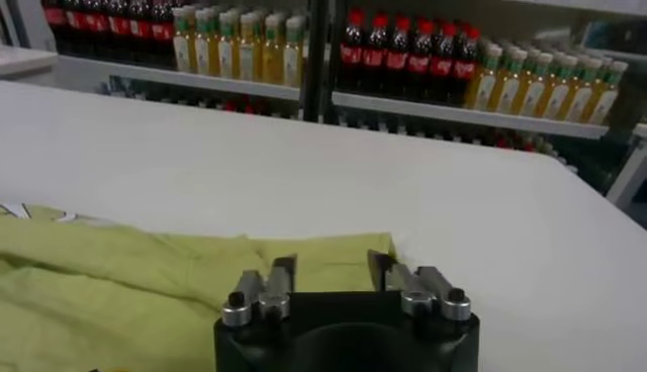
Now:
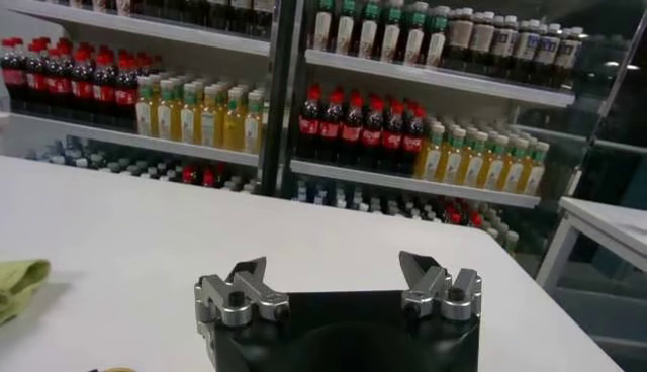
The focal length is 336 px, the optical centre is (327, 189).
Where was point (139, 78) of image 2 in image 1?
[173, 10]
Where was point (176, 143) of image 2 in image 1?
[215, 78]
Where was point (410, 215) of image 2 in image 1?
hidden
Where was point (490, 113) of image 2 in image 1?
[555, 36]
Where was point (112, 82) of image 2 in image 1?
[148, 16]
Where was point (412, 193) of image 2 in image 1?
[461, 125]
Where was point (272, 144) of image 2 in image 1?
[313, 76]
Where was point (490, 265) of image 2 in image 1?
[558, 190]
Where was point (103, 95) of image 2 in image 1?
[141, 30]
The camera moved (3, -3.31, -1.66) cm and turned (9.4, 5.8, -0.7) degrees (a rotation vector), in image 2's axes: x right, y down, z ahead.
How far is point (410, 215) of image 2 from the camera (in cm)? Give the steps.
Same point in image 1: hidden, so can't triangulate
Depth ≈ 125.7 cm
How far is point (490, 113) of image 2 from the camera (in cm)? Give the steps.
Same point in image 1: (555, 36)
Lens distortion: small
Without the rotation = (555, 36) rotated by (-9.4, -5.8, 0.7) degrees = (499, 107)
Disparity in x = 499 - 490 = 9 px, too small to triangulate
Depth ≈ 141.8 cm
